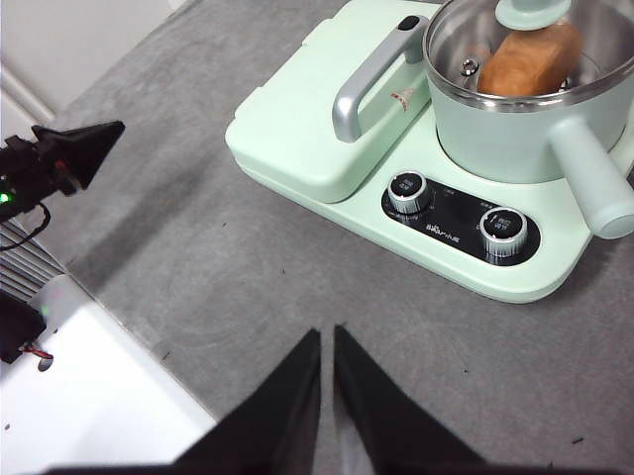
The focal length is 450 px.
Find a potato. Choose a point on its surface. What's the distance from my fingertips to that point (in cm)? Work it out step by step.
Where the fingertips would meet: at (328, 343), depth ≈ 12.3 cm
Potato: at (522, 59), depth ≈ 32.8 cm
Ahead = object depth − fingertip depth = 32.8 − 12.3 = 20.5 cm
Right of the fingertips ≈ 14.3 cm
Down from the fingertips ≈ -15.9 cm
Distance = √(ahead² + right² + down²) = √(20.5² + 14.3² + (-15.9)²) = 29.6 cm
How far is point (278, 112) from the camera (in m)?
0.467
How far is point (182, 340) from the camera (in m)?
0.457
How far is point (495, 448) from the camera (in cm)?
32.2
